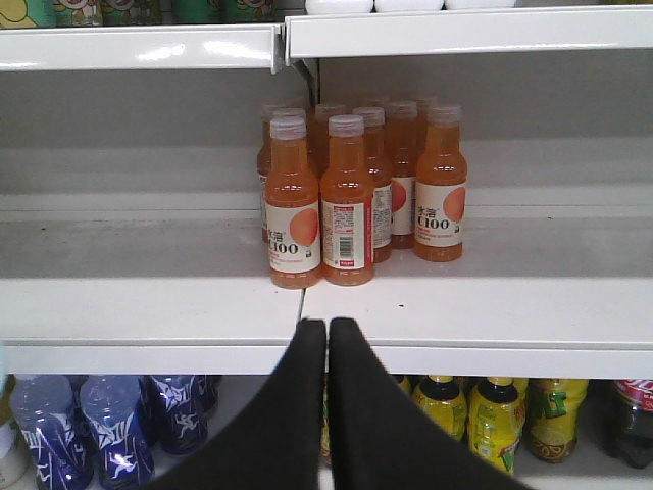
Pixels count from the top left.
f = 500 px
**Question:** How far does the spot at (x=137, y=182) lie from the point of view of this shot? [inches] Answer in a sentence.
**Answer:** The spot at (x=137, y=182) has a depth from the camera of 32.2 inches.

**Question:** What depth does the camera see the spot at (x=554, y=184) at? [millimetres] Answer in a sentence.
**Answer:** The range from the camera to the spot at (x=554, y=184) is 776 millimetres.

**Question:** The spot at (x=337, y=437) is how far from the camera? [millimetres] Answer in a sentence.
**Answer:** The spot at (x=337, y=437) has a depth from the camera of 93 millimetres.

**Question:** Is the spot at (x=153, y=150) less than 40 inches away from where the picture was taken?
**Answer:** yes

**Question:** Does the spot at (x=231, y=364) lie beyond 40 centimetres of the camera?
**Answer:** yes

